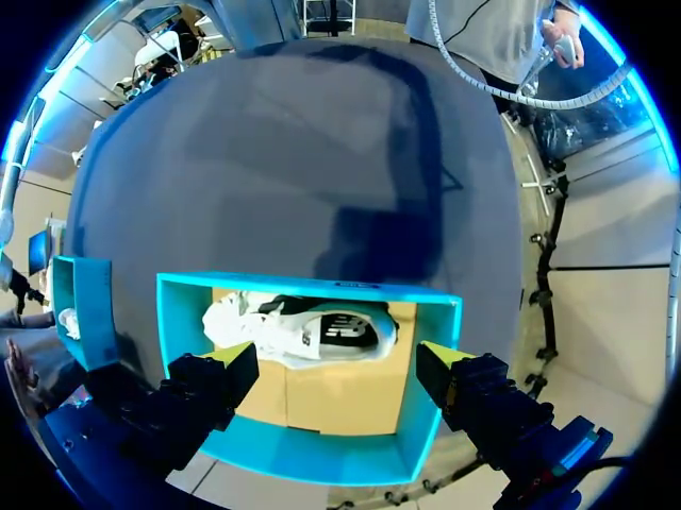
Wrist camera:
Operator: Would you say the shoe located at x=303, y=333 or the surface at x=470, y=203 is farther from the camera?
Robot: surface at x=470, y=203
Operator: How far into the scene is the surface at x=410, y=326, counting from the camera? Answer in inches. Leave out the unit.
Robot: 13.6
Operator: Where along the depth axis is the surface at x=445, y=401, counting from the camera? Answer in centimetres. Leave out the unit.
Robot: 7.5
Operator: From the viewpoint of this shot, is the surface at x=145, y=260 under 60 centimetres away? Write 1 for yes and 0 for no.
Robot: 1
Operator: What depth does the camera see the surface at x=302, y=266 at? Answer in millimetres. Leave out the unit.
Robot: 360
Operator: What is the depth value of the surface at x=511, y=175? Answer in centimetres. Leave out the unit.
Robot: 35.3
